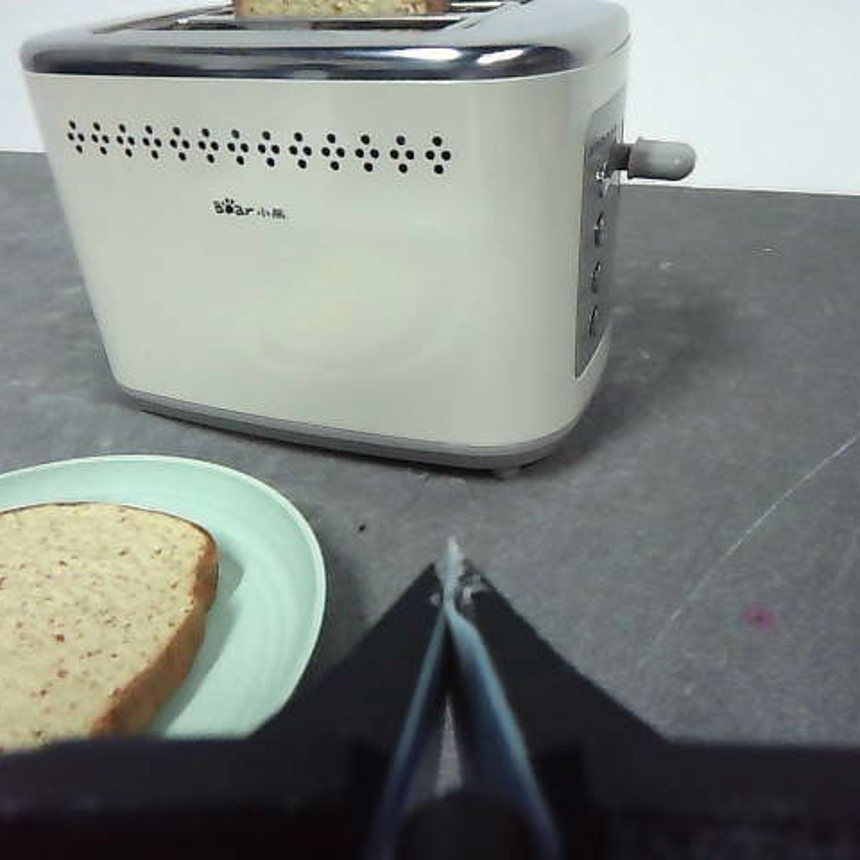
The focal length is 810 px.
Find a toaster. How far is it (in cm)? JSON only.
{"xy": [343, 223], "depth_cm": 30.7}
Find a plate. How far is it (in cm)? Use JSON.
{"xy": [264, 622], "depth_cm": 29.0}
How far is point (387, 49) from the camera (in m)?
0.273
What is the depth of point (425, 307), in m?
0.317
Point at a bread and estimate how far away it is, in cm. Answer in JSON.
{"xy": [52, 626], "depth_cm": 26.9}
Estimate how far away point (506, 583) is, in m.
0.310
